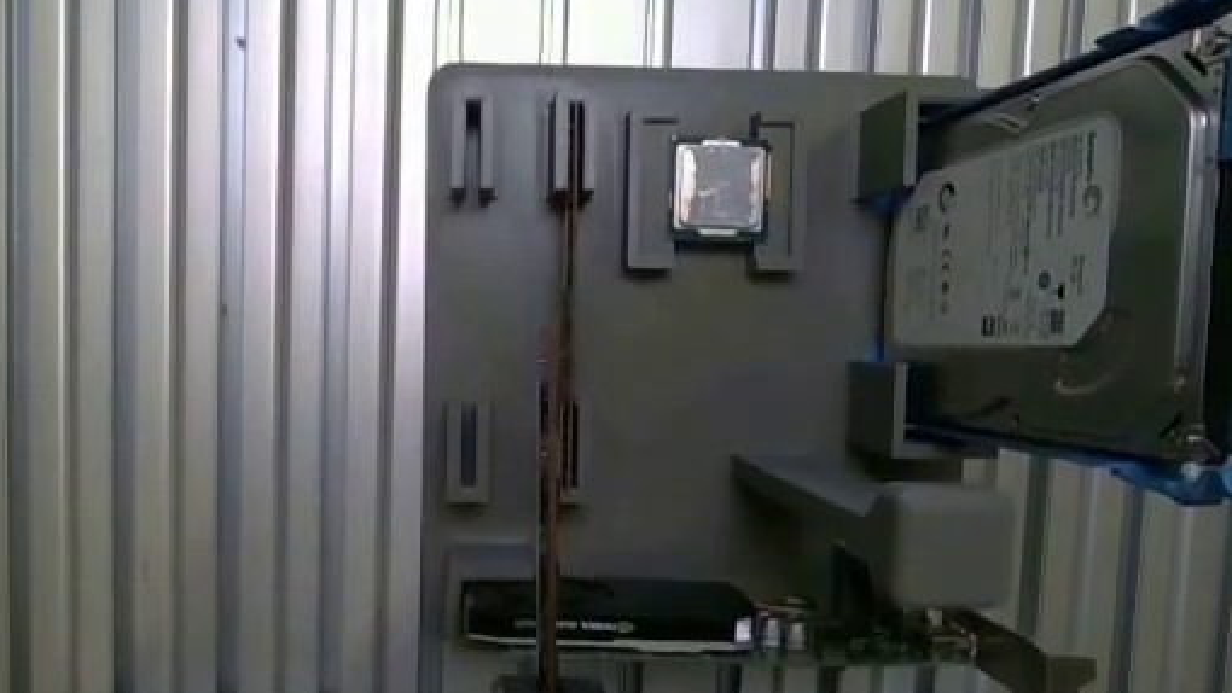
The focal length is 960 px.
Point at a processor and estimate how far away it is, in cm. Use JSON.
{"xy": [721, 189], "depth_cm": 33.9}
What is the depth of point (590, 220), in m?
0.350
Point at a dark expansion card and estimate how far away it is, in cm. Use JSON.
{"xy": [612, 609], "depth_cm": 29.2}
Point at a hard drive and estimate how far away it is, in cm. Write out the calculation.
Location: (1023, 266)
Opposite edges: (1066, 446), (1070, 67)
Span in the image = sqrt((1070 - 1066)^2 + (446 - 67)^2) = 379 px
Real span ≈ 10.2 cm
Depth = focal length * real span / span in the image = 960 * 10.2 / 379 = 25.8 cm
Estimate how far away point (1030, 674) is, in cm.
25.5
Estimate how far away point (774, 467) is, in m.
0.330
